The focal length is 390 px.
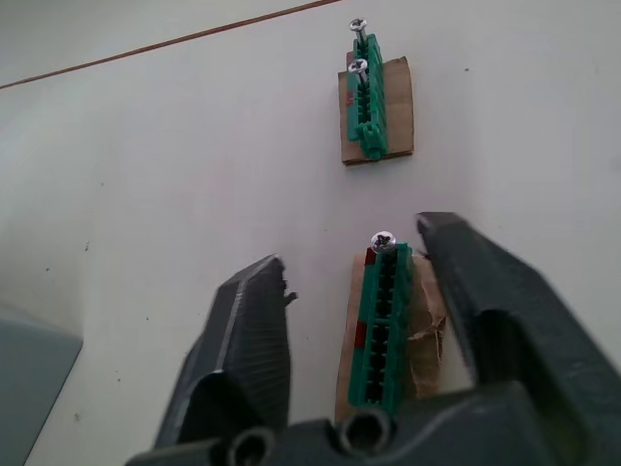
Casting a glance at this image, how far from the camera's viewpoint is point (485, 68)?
14.3 cm

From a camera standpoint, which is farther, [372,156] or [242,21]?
[242,21]

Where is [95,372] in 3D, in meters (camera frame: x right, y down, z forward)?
(-0.083, 0.054, 0.151)

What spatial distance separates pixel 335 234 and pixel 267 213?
0.030 m

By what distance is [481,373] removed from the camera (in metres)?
0.067

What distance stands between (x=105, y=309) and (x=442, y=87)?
0.159 meters

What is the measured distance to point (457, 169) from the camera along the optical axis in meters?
0.128

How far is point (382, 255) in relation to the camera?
0.348ft

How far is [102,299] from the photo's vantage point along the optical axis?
0.164 meters

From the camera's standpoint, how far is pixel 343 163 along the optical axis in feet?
0.455

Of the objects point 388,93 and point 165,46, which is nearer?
point 388,93

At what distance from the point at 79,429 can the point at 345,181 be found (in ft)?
0.434

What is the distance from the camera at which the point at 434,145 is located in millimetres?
133

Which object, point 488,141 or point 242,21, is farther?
point 242,21

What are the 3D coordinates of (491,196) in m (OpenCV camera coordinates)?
(0.056, -0.011, 0.122)

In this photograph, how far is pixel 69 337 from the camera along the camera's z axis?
15.4 centimetres

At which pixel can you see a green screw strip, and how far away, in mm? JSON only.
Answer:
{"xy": [380, 315], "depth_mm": 102}

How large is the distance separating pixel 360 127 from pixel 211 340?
85mm
